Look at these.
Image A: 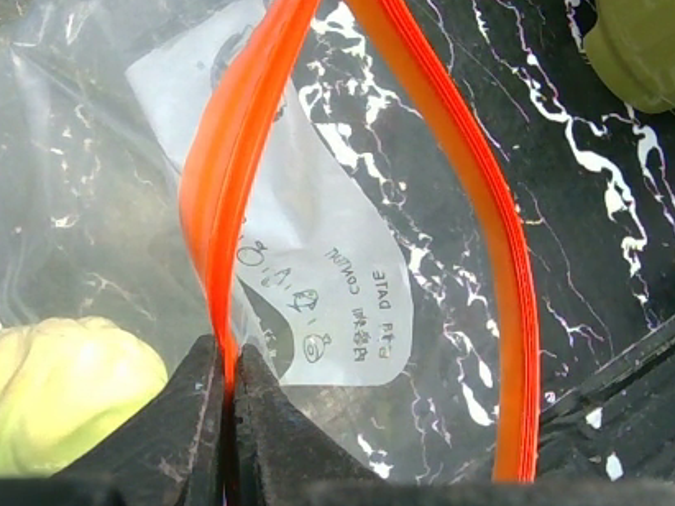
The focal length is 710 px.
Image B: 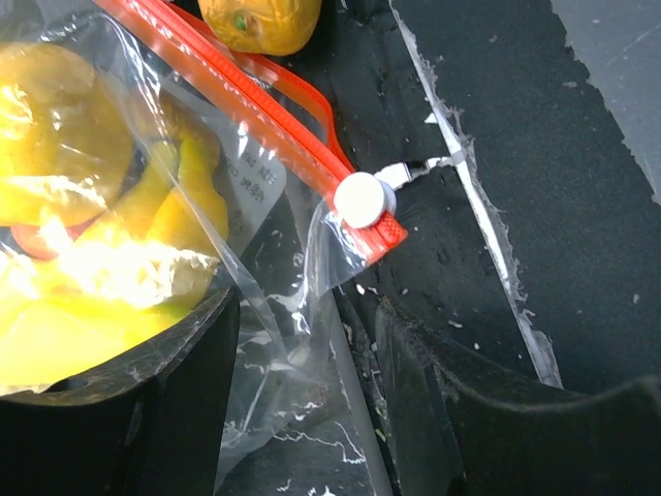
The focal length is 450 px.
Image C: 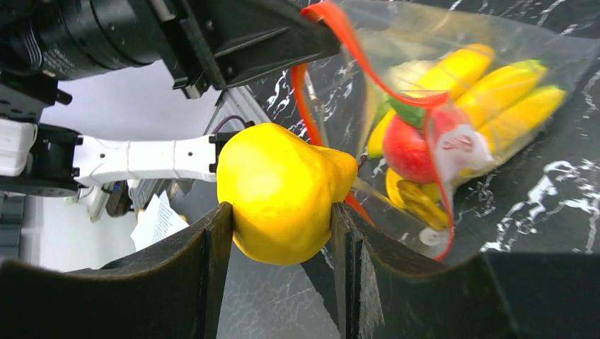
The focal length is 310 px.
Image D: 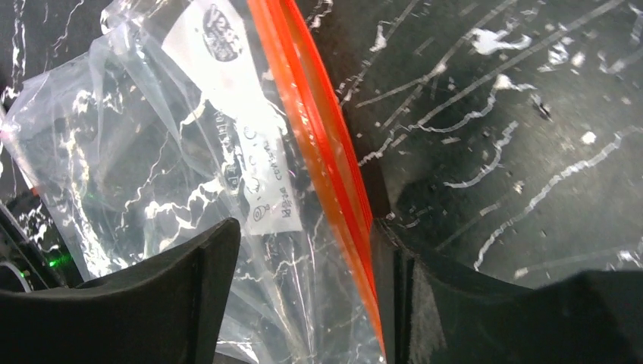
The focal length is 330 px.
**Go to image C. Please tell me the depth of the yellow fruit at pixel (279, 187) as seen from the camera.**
Somewhere near 13.2 cm.

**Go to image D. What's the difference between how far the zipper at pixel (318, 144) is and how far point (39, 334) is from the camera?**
The zipper at pixel (318, 144) sits 10.7 cm further back.

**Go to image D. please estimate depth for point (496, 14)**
Maybe 13.3 cm.

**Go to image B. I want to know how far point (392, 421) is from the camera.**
Looks like 13.3 cm.

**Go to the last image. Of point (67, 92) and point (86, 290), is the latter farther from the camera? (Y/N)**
N

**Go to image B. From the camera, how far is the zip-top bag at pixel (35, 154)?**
The camera is 17.0 cm from the zip-top bag at pixel (35, 154).

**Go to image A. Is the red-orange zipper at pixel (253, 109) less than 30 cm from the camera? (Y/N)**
Y

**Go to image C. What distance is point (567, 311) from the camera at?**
Roughly 3.0 cm from the viewpoint.

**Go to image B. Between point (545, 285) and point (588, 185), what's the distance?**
Best guess: 3.9 cm.

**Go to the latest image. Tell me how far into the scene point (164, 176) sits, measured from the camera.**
About 24.2 cm.

